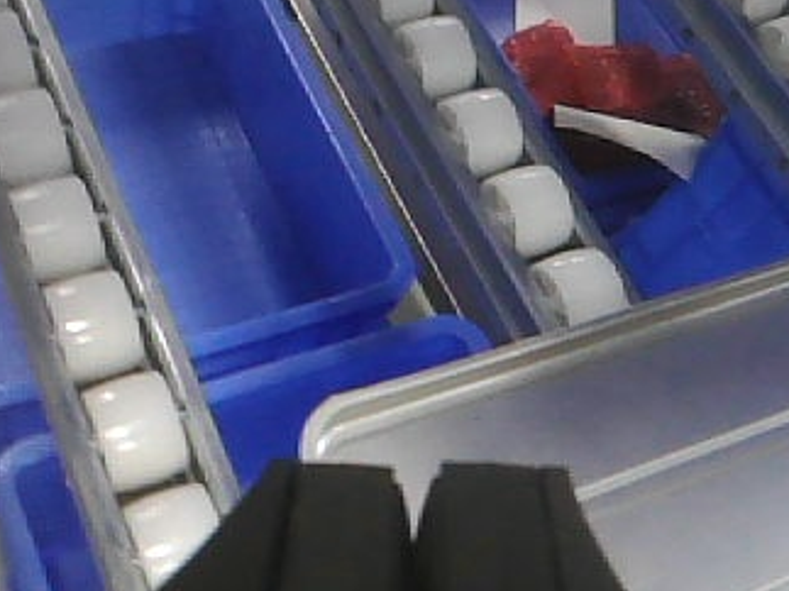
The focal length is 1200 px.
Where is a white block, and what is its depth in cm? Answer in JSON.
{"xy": [133, 409], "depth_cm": 33.0}
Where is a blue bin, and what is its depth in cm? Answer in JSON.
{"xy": [262, 218], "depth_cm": 94.1}
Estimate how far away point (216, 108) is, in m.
0.97
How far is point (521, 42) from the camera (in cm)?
102.1
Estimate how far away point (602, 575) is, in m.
0.10
